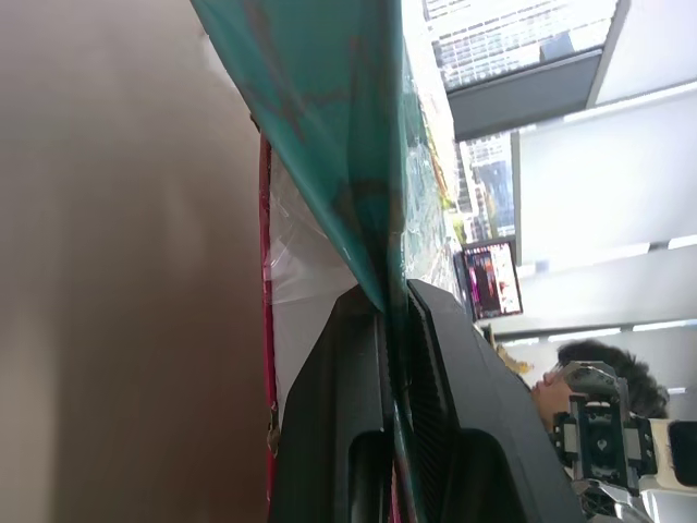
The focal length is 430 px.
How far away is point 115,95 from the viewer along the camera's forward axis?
132mm

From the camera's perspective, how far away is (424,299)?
0.08m

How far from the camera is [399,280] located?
0.264ft

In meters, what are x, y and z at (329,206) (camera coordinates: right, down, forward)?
(-0.004, -0.011, 0.085)

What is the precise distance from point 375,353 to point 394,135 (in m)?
0.04

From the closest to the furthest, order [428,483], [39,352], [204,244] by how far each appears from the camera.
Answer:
[428,483]
[39,352]
[204,244]

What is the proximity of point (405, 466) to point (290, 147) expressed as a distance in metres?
0.06

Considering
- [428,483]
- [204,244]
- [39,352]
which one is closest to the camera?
[428,483]

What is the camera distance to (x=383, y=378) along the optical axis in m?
0.07

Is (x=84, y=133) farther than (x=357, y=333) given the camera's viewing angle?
Yes

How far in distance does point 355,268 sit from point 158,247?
0.269 ft

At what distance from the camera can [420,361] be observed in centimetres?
7.0

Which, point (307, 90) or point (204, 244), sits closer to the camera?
point (307, 90)

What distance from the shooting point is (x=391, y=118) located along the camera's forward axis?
3.31 inches

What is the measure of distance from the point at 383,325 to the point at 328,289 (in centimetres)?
3.4

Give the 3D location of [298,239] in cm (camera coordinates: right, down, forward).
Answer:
(-1.3, -0.6, 11.0)

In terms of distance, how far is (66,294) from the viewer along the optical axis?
104 millimetres

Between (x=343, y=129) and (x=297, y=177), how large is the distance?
1.4 centimetres

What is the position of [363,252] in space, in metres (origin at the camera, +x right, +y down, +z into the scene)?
(0.002, -0.002, 0.083)

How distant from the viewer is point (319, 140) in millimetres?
88

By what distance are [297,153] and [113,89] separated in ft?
0.28

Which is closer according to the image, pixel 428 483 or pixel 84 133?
pixel 428 483

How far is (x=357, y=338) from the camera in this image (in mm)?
70
